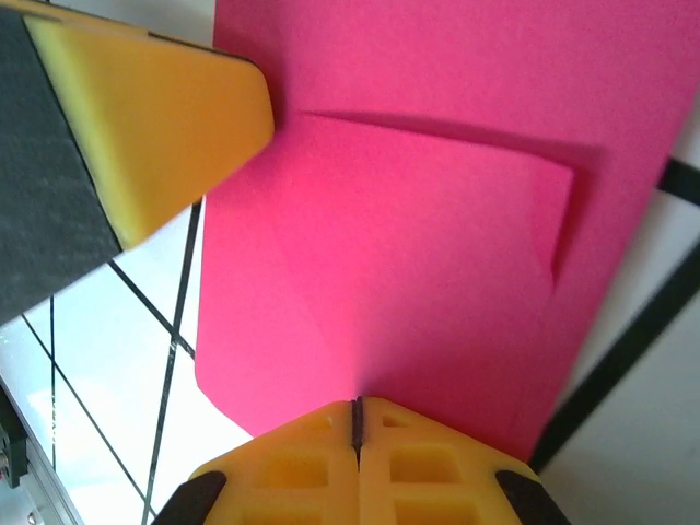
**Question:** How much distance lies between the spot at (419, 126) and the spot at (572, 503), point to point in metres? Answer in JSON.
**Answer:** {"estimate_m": 0.068}

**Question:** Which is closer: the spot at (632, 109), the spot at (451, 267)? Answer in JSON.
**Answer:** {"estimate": "spot at (632, 109)"}

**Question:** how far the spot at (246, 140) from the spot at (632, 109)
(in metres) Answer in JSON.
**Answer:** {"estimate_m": 0.064}

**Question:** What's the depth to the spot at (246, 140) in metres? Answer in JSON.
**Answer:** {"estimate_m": 0.085}

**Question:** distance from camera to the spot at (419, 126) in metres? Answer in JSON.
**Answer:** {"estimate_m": 0.073}

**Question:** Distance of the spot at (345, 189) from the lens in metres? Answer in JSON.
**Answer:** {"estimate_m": 0.086}

